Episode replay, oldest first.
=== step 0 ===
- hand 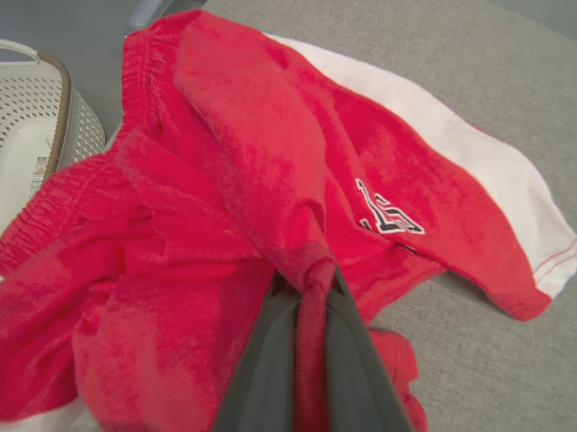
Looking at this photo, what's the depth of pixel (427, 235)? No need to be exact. About 0.12m.
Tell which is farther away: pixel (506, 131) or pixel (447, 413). The farther one is pixel (506, 131).
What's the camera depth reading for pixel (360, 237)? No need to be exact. 0.13m.
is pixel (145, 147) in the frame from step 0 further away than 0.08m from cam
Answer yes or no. Yes
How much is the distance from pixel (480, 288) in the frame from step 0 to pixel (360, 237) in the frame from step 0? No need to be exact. Around 0.07m, point to point.
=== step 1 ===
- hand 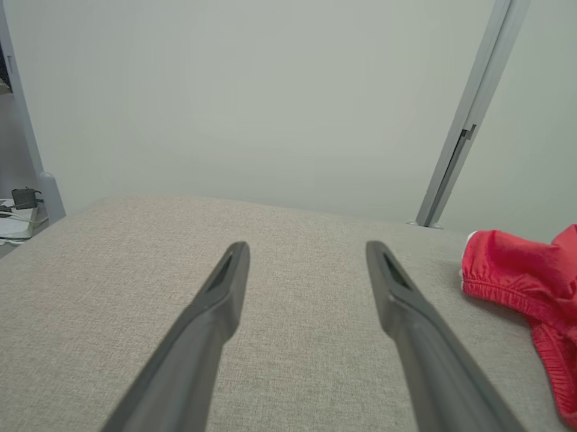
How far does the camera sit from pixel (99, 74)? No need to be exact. It's 0.65m away.
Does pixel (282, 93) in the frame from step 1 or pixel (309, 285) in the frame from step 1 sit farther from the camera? Pixel (282, 93) in the frame from step 1 is farther.
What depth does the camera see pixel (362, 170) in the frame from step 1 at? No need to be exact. 0.70m, roughly.
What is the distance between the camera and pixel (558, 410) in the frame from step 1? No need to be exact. That's 0.19m.
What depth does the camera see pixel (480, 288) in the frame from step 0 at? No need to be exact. Around 0.14m.
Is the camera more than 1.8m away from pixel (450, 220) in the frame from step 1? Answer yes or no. No
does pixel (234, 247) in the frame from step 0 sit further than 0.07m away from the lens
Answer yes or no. Yes
